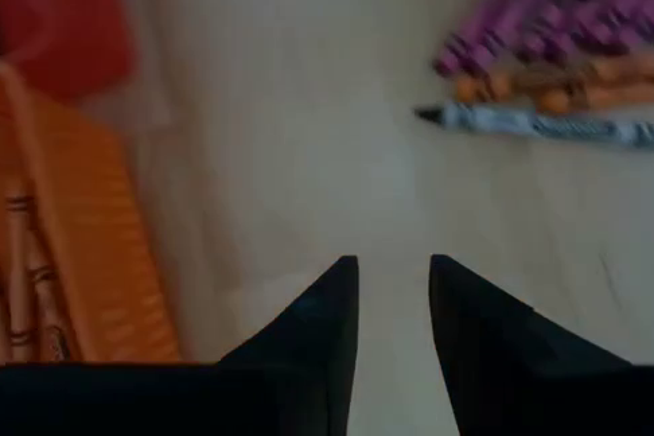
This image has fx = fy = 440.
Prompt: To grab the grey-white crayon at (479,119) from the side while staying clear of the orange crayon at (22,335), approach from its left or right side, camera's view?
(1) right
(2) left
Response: 1

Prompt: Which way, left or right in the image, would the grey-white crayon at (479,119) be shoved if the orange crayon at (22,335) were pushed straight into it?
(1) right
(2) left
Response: 1

